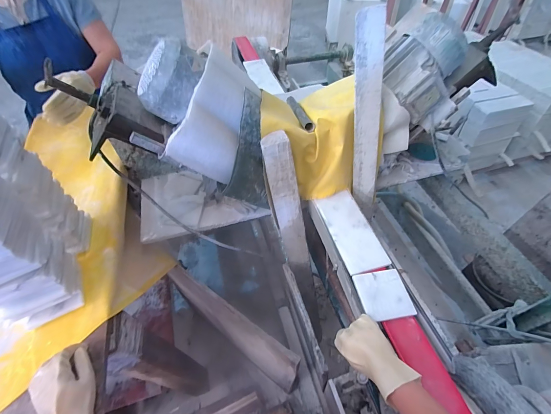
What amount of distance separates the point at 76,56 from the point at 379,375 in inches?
49.10

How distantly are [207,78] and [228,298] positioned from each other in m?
1.138

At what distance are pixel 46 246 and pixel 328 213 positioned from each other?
0.588 metres

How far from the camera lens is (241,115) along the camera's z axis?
1.999ft

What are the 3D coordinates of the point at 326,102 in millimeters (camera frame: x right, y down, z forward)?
(141, -288, 758)

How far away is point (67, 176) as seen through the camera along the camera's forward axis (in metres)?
0.802

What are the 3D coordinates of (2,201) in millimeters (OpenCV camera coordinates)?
(-399, -8, 406)

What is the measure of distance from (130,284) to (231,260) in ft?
2.756

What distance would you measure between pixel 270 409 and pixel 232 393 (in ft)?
0.559

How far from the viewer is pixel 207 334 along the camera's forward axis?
1.252 metres

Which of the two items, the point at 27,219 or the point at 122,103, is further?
the point at 122,103

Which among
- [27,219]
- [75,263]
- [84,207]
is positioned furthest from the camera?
[84,207]

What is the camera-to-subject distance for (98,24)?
95.3cm

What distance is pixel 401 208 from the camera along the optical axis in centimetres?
148.5

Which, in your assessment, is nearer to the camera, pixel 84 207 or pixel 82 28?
pixel 84 207

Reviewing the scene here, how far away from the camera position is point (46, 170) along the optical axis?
22.72 inches

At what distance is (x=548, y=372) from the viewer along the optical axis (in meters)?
0.711

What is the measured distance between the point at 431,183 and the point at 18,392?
144.0cm

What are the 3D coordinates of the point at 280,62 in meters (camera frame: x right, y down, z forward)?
(0.031, -0.838, 1.611)

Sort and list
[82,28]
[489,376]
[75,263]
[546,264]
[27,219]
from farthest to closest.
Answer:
[546,264]
[82,28]
[75,263]
[489,376]
[27,219]

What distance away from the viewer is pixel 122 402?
850mm

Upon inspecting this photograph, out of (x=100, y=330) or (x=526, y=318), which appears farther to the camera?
(x=526, y=318)

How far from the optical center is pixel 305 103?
790mm
